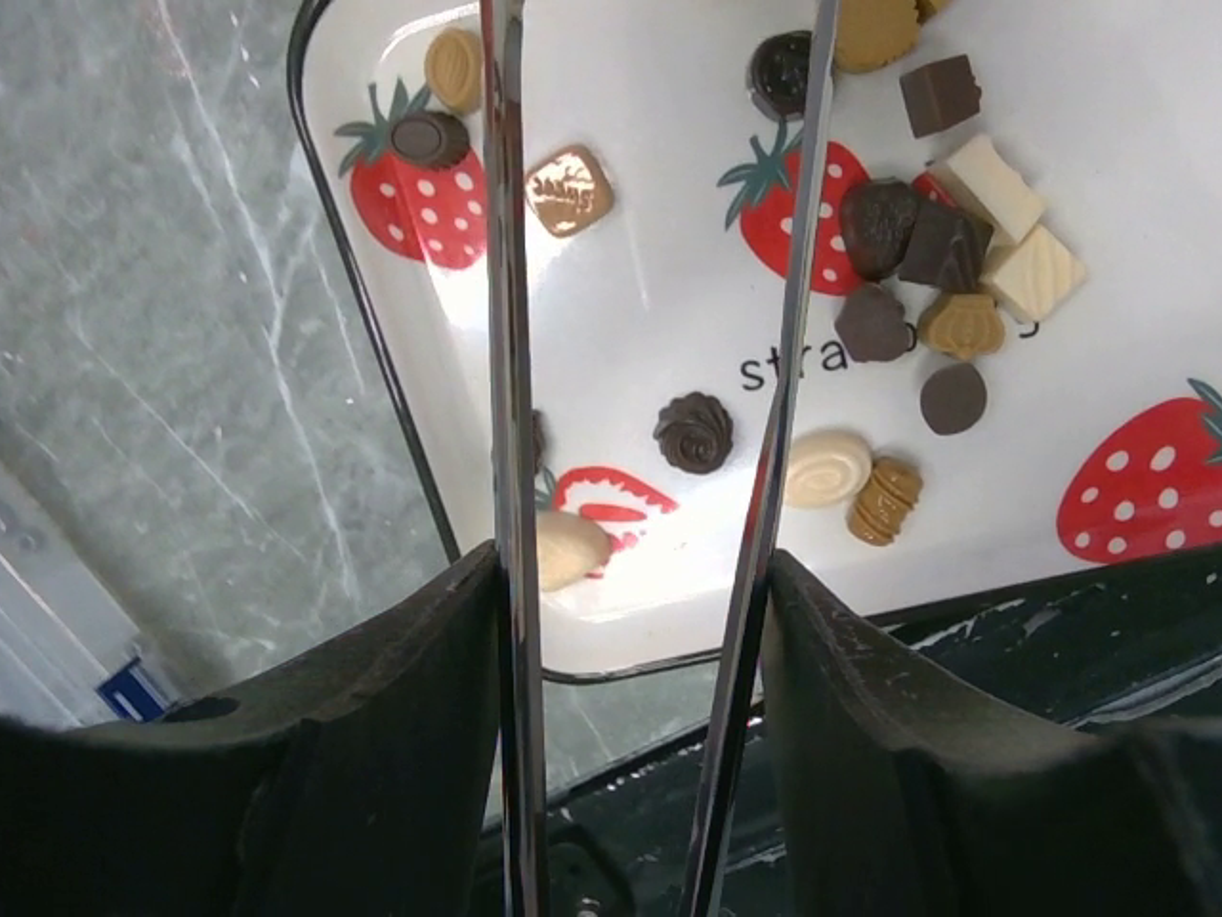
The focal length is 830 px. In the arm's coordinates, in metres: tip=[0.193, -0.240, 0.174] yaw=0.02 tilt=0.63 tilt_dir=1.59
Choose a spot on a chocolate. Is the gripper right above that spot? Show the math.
Chocolate: at (694, 430)
Spot straight below the gripper: (658, 399)
Gap right in the image ≈ 0.013 m
Gap up in the image ≈ -0.008 m
Image right, in the arm's axes = (cos(yaw), sin(yaw)) = (cos(0.02), sin(0.02)) = (1.000, 0.020)
Image up, in the arm's axes = (-sin(yaw), cos(yaw)) = (-0.020, 1.000)
Move = gap right × image right + gap up × image up = 0.013 × (1.000, 0.020) + (-0.008) × (-0.020, 1.000) = (0.013, -0.008) m
Goal = tip + move = (0.193, -0.240) + (0.013, -0.008) = (0.206, -0.248) m
Length of the move = √(0.013² + (-0.008)²) = 0.015 m
Lined up (within 0.02 m)? 0.015 < 0.02, so yes
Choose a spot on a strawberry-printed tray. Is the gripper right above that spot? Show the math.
Strawberry-printed tray: at (1211, 402)
Spot straight below the gripper: (658, 399)
Gap right in the image ≈ 0.201 m
Gap up in the image ≈ 0.003 m
Image right, in the arm's axes = (cos(yaw), sin(yaw)) = (cos(0.02), sin(0.02)) = (1.000, 0.020)
Image up, in the arm's axes = (-sin(yaw), cos(yaw)) = (-0.020, 1.000)
Move = gap right × image right + gap up × image up = 0.201 × (1.000, 0.020) + 0.003 × (-0.020, 1.000) = (0.201, 0.007) m
Goal = tip + move = (0.193, -0.240) + (0.201, 0.007) = (0.394, -0.233) m
Length of the move = √(0.201² + 0.007²) = 0.201 m
Lined up (within 0.02 m)? 0.201 ≥ 0.02, so no
